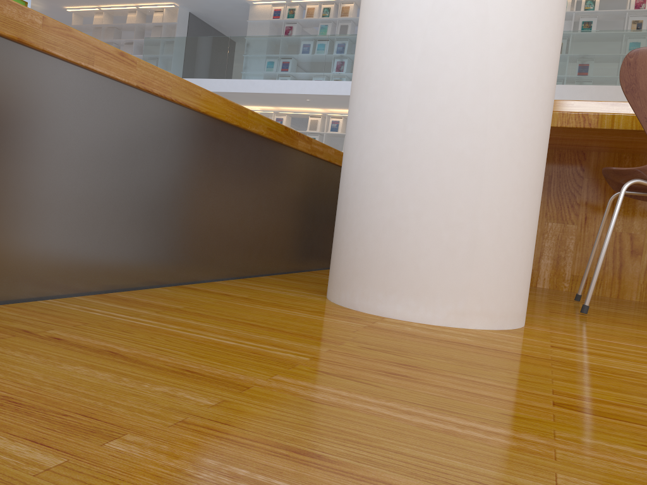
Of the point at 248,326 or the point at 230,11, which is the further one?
the point at 230,11

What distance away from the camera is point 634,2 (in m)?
8.39

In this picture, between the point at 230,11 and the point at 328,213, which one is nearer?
the point at 328,213

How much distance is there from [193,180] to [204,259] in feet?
0.60

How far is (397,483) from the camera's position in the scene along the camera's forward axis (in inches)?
14.6

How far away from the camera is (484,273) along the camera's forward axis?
3.39 ft

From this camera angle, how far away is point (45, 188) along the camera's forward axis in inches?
32.8

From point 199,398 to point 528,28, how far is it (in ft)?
2.93

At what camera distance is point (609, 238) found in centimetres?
146

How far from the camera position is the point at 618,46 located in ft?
24.4

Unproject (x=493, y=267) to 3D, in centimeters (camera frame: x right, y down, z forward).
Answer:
(32, 5, 104)

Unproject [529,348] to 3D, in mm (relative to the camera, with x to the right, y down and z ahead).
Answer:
(334, 172, 909)

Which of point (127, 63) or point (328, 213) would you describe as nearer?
point (127, 63)

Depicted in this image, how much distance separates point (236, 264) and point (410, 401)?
886mm

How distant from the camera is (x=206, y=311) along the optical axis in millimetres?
903

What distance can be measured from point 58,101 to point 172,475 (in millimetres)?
676

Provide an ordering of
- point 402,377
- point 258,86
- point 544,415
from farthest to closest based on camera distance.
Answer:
1. point 258,86
2. point 402,377
3. point 544,415

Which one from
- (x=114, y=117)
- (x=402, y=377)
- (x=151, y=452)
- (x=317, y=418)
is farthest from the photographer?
(x=114, y=117)

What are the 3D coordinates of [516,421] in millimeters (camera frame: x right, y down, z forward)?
(182, 169, 529)

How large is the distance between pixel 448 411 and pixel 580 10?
9.74m

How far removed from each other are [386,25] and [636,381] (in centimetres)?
75

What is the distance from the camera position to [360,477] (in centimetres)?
38

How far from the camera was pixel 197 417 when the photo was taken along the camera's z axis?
447mm
